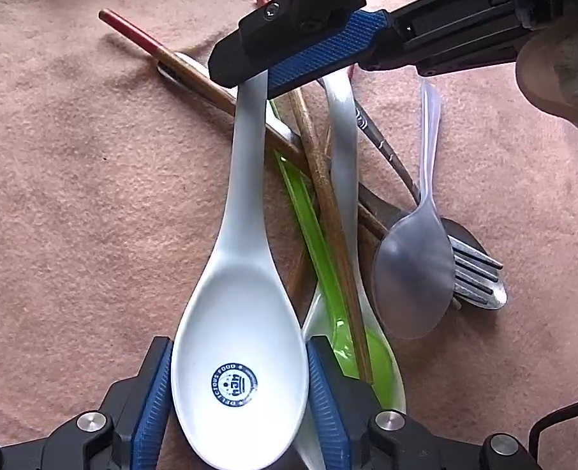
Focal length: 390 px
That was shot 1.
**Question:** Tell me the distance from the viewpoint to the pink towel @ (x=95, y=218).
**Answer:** About 14.1 centimeters.

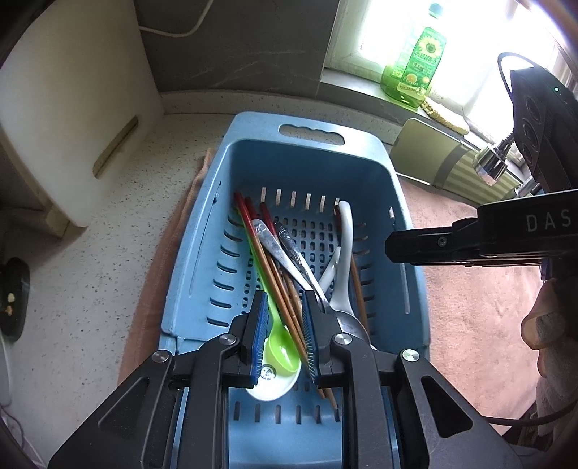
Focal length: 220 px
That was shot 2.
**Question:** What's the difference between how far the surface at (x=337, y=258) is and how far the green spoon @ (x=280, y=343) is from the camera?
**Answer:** About 4.0 centimeters.

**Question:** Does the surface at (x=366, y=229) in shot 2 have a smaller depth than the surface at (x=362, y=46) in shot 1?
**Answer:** No.

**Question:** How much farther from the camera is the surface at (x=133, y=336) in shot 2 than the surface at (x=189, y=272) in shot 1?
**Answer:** 2.5 centimeters.

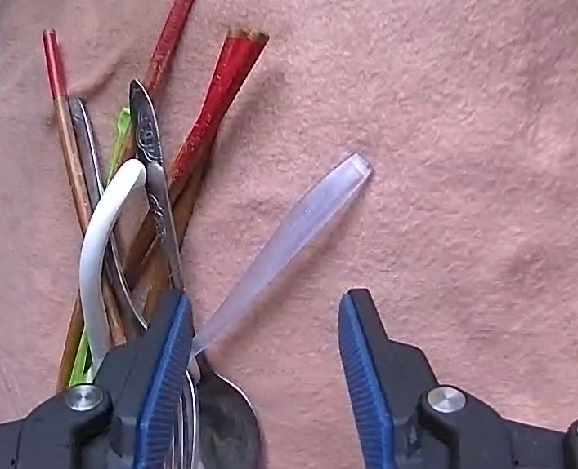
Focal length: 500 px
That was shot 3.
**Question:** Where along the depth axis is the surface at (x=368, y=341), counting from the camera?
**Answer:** About 10.0 centimeters.

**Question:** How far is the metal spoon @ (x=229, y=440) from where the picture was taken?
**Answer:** About 17.5 centimeters.

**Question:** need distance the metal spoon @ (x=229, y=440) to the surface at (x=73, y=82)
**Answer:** About 18.0 centimeters.

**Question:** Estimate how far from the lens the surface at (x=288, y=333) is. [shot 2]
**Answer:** About 17.3 centimeters.

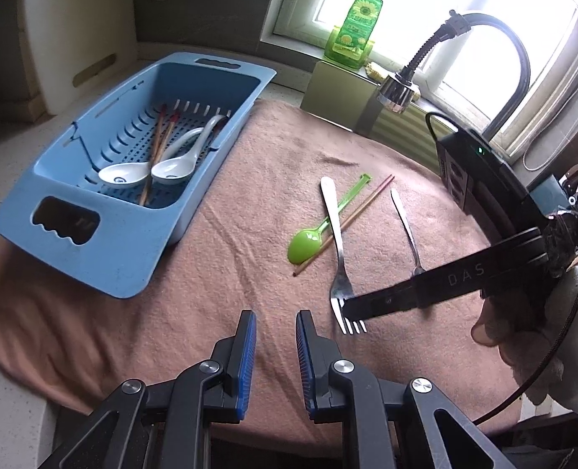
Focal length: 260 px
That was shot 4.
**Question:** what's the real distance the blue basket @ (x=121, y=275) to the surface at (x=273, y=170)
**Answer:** About 20.6 centimeters.

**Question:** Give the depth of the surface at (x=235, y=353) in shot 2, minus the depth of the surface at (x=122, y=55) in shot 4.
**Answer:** -30.1 centimeters.

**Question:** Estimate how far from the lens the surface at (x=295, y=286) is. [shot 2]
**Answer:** About 19.9 centimeters.

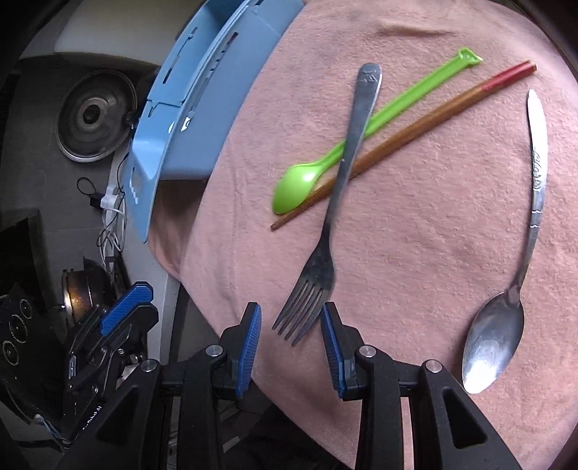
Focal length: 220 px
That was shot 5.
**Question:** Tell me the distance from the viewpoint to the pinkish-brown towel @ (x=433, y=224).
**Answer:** About 9.1 centimeters.

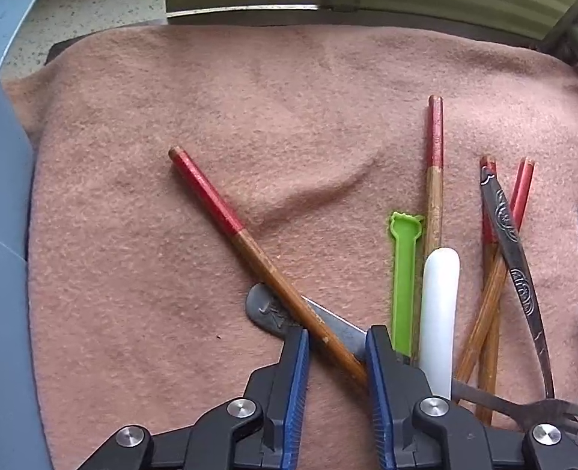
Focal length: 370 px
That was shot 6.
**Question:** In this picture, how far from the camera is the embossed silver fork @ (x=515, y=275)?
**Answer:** About 13.0 centimeters.

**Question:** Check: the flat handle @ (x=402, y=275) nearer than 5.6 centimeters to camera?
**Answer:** No.

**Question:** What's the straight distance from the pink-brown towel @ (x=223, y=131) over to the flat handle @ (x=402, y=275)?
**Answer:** About 9.5 centimeters.

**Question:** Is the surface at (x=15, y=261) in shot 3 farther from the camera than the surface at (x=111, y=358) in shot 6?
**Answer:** Yes.

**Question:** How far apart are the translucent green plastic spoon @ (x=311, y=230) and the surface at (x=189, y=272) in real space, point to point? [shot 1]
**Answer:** About 4.8 centimeters.

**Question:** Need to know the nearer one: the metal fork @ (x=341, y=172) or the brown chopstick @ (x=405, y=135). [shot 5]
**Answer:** The brown chopstick.

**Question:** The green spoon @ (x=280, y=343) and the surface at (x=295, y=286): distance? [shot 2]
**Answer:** About 5.4 centimeters.

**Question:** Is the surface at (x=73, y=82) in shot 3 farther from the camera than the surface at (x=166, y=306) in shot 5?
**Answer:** No.

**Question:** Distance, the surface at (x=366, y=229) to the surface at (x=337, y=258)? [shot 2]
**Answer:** About 6.2 centimeters.

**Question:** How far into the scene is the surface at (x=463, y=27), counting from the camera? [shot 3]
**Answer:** About 13.7 centimeters.

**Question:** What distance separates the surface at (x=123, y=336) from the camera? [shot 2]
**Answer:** About 16.3 centimeters.

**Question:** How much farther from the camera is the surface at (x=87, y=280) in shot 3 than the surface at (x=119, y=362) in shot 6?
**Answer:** 5.1 centimeters.

